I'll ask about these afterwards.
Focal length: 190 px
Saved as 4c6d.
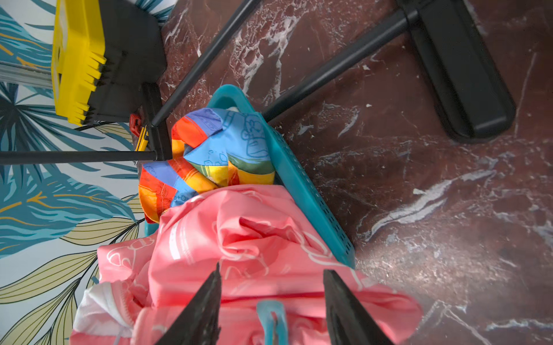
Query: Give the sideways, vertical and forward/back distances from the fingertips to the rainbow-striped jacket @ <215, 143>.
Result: Roughly 54 mm to the left, 27 mm up and 110 mm forward.
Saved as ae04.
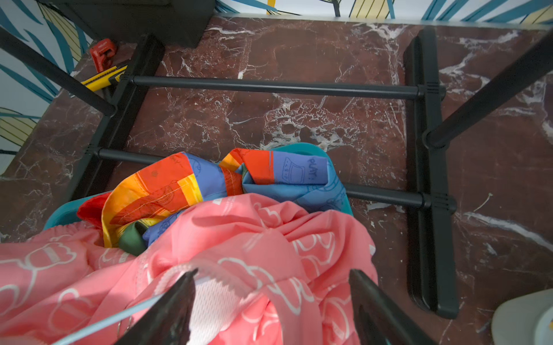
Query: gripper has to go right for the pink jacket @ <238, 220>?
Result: Nope
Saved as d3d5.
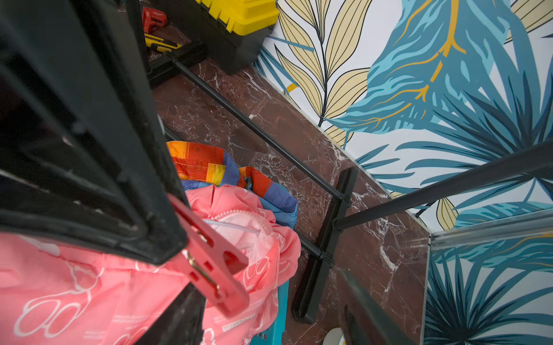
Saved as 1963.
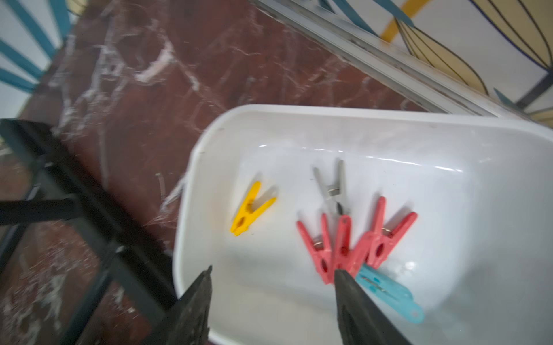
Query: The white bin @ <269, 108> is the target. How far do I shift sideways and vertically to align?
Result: Correction is 3 mm to the left and 61 mm up.
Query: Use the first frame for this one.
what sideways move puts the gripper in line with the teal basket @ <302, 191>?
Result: 26 mm to the right, roughly.
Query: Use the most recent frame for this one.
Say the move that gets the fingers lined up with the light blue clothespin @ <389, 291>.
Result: 93 mm to the right and 63 mm down, then it's aligned.
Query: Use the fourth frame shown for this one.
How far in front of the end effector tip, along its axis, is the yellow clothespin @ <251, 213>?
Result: 94 mm.
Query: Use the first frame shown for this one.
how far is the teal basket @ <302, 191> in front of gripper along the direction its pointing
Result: Looks like 84 mm.
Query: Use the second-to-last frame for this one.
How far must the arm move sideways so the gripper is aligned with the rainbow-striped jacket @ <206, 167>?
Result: I'd say 103 mm to the left.
